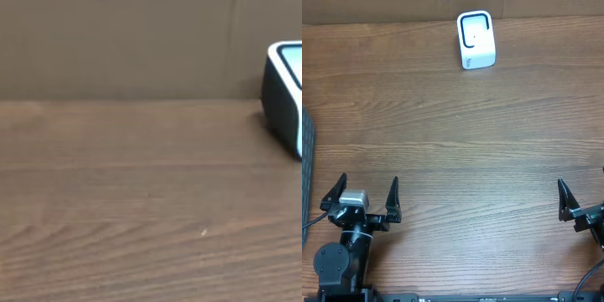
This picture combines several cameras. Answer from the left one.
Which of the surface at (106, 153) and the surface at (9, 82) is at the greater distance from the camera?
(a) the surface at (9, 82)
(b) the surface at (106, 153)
(a)
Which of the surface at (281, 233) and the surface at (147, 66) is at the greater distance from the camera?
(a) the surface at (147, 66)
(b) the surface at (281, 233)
(a)
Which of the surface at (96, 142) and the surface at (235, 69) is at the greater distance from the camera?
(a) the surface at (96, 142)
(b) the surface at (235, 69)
(b)
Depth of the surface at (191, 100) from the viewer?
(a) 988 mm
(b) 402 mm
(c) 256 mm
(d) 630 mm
(d)
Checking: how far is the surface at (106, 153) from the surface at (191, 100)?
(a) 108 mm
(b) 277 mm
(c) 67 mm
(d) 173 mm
(d)
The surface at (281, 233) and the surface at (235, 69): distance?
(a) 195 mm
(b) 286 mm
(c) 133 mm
(b)
